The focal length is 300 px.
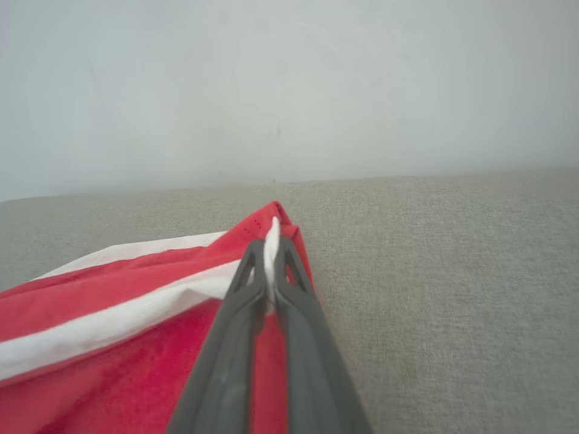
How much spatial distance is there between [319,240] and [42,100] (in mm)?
572

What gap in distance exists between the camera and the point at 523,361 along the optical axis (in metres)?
0.155

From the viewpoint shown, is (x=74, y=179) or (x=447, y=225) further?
(x=74, y=179)

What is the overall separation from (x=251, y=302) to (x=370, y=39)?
1.306 feet

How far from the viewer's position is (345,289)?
0.211 meters

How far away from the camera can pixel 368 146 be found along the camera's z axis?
0.459 m

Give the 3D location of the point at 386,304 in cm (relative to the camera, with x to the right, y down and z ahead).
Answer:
(6.5, 5.8, 19.5)

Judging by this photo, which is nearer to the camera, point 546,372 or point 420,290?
point 546,372

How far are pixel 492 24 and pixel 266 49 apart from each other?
0.873 ft

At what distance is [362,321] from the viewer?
188 millimetres

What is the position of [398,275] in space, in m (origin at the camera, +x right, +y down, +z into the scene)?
(0.079, 0.043, 0.213)

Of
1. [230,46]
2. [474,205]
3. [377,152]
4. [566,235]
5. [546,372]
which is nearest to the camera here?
[546,372]

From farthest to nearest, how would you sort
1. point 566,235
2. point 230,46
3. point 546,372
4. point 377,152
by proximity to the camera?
point 377,152 > point 230,46 > point 566,235 > point 546,372

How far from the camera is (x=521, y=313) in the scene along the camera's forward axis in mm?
176

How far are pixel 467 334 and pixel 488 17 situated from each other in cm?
35.9

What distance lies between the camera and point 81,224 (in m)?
0.350

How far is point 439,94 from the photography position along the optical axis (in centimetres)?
39.9

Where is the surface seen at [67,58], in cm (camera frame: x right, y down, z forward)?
(-34.5, -24.8, 45.5)

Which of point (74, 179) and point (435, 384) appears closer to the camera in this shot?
point (435, 384)

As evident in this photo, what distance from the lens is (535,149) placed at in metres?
0.415

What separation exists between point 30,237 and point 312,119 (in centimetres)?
40.5

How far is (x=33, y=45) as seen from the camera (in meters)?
0.451

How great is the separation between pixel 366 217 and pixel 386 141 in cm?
22.1
